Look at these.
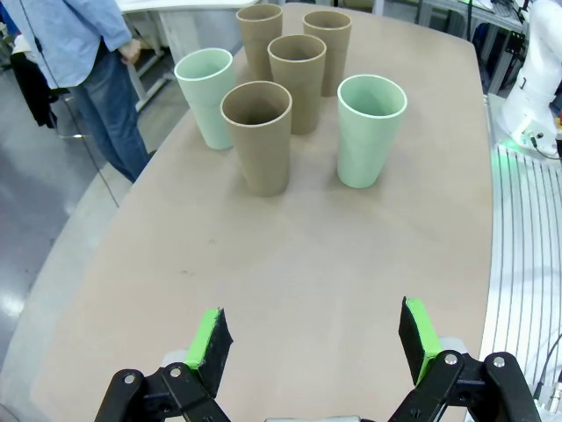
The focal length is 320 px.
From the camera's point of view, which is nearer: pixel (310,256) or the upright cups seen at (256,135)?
The upright cups seen at (256,135)

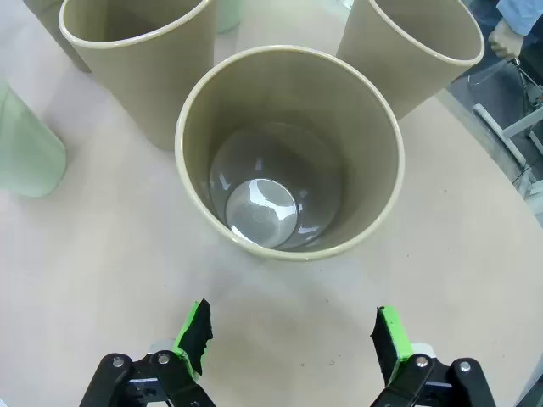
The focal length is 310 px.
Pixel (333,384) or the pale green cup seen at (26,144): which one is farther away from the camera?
Pixel (333,384)

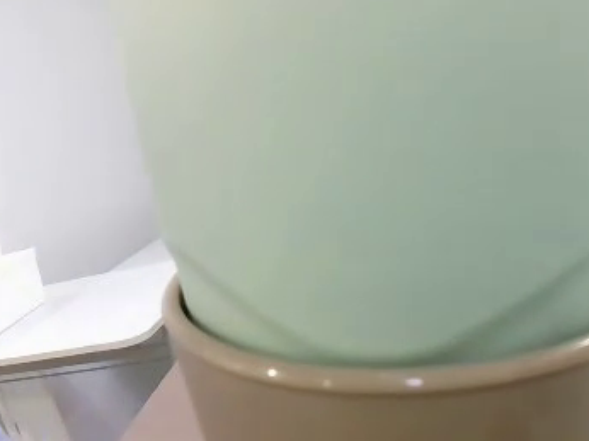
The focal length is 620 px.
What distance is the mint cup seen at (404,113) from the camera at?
Approx. 56 mm

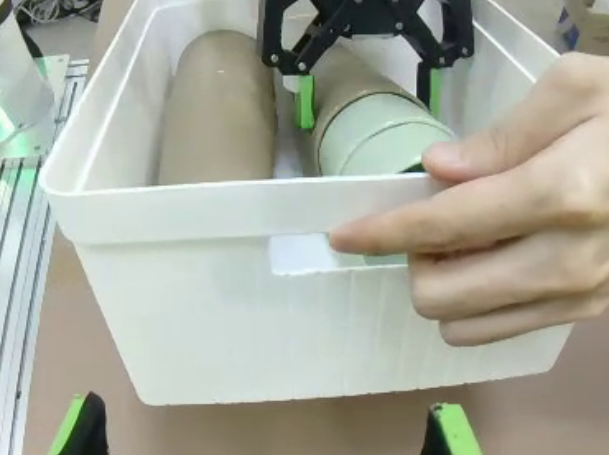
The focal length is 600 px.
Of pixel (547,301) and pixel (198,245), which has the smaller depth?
Pixel (547,301)

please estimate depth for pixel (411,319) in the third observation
Approx. 62 mm

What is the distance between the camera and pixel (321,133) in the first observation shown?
Approx. 618 mm

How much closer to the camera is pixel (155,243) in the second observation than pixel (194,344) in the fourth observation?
42 mm

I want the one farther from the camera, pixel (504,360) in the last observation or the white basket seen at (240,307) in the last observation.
Pixel (504,360) in the last observation

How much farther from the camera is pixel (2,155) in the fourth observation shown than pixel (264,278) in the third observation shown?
725 mm

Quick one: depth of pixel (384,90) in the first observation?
Approx. 437 mm

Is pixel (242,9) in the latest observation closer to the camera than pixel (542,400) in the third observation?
No

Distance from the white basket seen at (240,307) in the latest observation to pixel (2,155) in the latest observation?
Approx. 678 mm

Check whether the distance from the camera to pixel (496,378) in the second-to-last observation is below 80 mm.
Yes

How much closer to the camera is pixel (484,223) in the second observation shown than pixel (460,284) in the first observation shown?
162 mm

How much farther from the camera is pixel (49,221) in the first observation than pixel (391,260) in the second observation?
1192 mm

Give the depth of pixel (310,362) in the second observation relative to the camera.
Approx. 244 mm

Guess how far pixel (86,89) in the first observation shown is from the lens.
Approx. 950 mm

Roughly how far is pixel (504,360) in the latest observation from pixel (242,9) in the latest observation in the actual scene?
Approx. 340 mm

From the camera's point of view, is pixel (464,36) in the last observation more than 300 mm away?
Yes

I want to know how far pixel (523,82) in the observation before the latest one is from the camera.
Approx. 55 mm

